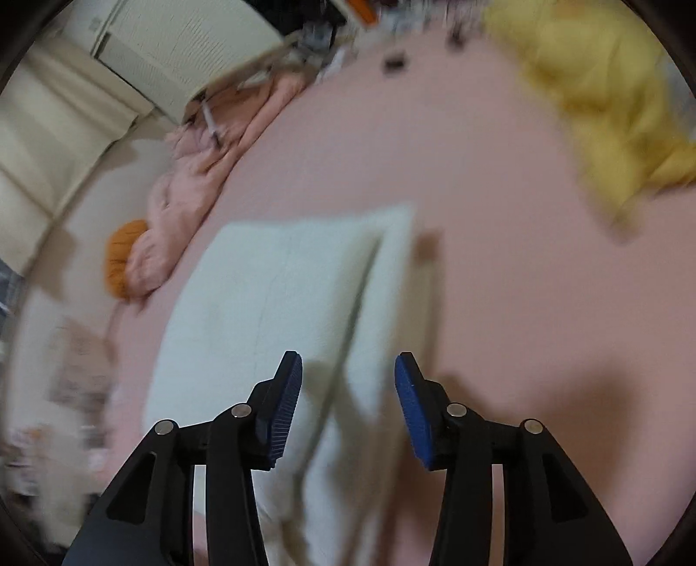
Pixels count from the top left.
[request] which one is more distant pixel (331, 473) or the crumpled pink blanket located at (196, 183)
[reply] The farther one is the crumpled pink blanket located at (196, 183).
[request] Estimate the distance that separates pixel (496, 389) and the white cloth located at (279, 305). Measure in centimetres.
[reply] About 14.4 cm apart.
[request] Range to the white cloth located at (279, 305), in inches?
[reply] The depth is 6.8 in.
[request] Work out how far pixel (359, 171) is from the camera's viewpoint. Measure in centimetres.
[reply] Maybe 30.8 cm.
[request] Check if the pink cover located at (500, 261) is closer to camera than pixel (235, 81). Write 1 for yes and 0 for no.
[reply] 1
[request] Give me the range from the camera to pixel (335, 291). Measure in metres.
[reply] Its depth is about 0.156 m.
